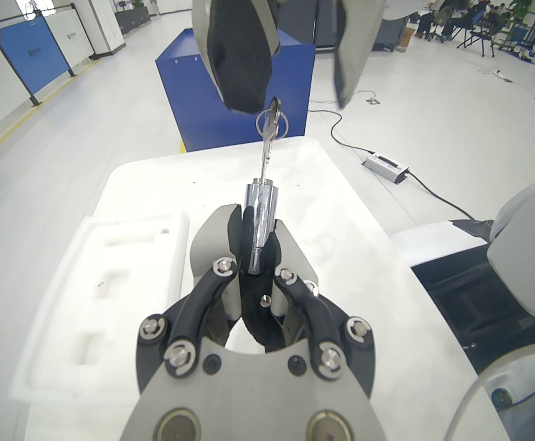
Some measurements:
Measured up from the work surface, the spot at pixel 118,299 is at twenty-eight millimetres.
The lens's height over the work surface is three hundred thirteen millimetres.
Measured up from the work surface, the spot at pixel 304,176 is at zero millimetres.
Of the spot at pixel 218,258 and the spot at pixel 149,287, the spot at pixel 149,287 is lower.
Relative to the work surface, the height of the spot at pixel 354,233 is zero millimetres.
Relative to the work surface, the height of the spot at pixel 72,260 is thirty-one millimetres.
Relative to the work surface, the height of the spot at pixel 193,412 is two hundred forty-six millimetres.
